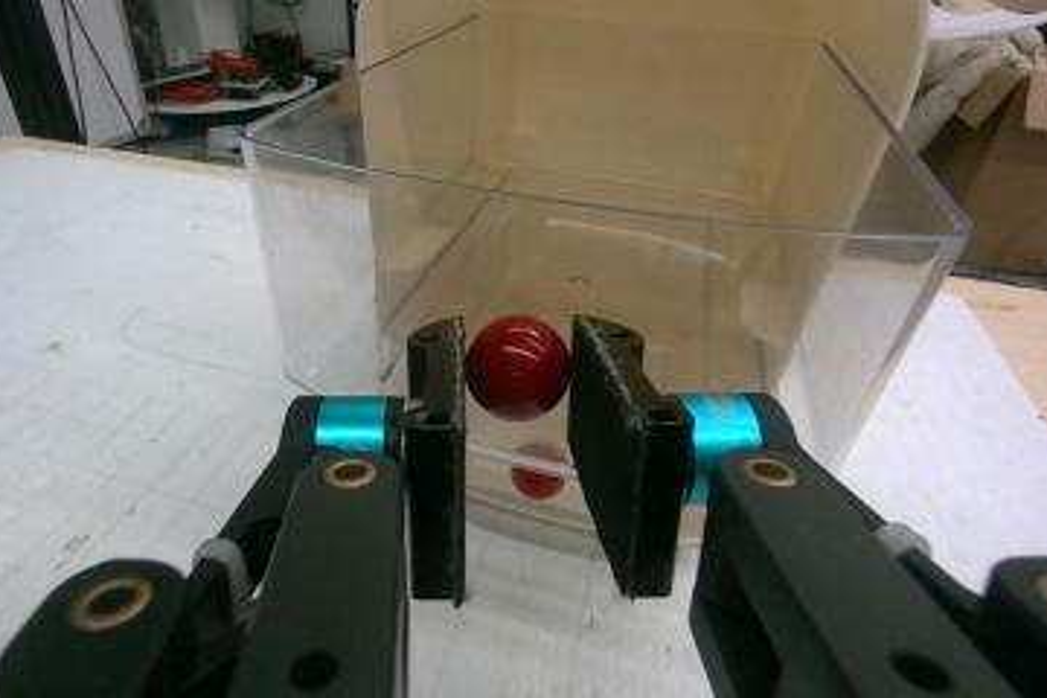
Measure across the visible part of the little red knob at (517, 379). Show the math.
Actual size ≈ 1.9 cm
Opposite edges: (517, 315), (517, 420)
Size in pixels = 420 − 315 = 105 px
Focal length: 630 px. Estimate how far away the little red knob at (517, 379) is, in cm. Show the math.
Depth = focal length × actual size / size in pixels = 630 × 1.9 / 105 = 11.4 cm
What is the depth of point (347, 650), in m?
0.046
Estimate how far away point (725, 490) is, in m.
0.067
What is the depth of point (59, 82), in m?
1.222
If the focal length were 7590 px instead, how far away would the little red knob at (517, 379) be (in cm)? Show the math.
Depth = focal length × actual size / size in pixels = 7590 × 1.9 / 105 = 137.3 cm
